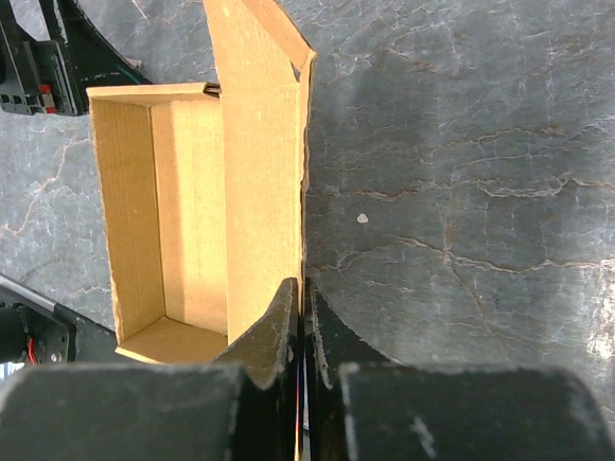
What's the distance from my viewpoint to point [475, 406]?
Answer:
Approx. 3 cm.
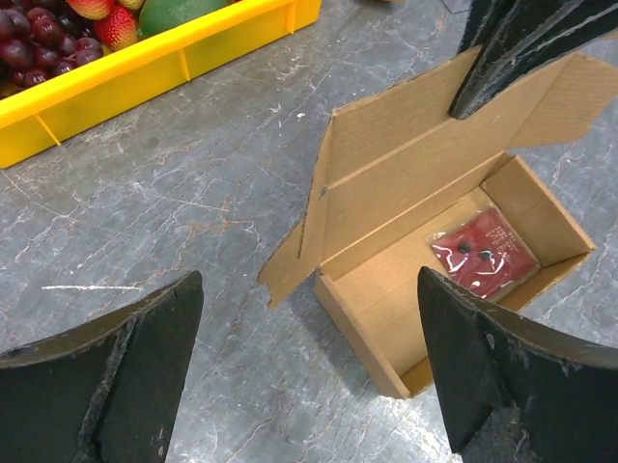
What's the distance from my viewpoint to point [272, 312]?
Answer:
Approx. 28 cm.
